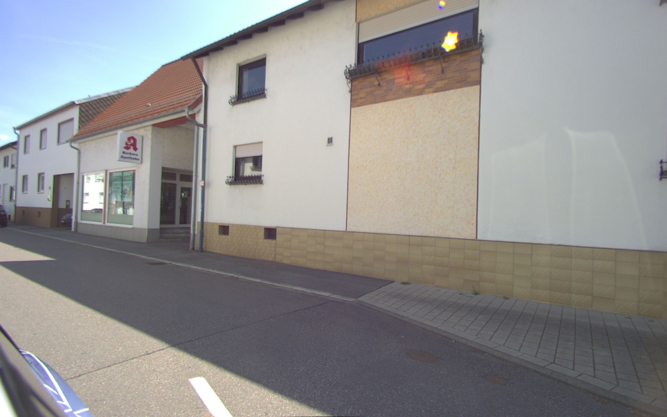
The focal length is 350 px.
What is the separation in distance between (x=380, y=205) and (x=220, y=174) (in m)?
6.32

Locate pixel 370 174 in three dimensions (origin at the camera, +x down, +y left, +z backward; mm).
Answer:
(-777, -1037, -8533)

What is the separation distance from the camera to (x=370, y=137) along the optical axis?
8.56 metres

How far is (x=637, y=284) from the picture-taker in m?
5.52

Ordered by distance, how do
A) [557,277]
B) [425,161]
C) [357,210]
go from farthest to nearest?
[357,210] > [425,161] > [557,277]

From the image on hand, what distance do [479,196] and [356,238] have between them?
3022mm

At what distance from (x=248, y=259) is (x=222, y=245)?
4.97 ft

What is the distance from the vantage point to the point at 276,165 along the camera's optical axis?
10423mm

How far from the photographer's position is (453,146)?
7332mm

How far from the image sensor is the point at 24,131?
27.2 meters

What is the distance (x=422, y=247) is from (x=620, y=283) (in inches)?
132

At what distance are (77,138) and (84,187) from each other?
2692 mm

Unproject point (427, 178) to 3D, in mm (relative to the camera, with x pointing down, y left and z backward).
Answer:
(-614, -2177, -7648)

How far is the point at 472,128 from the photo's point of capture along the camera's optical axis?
23.5 ft

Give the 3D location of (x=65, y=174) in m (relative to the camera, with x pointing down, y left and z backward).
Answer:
(-1.94, 16.18, -21.32)

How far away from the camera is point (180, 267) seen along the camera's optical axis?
33.0 feet

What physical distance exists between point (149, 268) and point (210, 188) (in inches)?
147

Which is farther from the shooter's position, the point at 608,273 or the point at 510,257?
the point at 510,257

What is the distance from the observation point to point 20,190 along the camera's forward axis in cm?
2724

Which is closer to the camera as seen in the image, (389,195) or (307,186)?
(389,195)

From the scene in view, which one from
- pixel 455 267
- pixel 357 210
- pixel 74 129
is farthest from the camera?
pixel 74 129

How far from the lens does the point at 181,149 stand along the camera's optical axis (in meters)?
16.2

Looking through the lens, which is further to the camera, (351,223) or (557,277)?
(351,223)
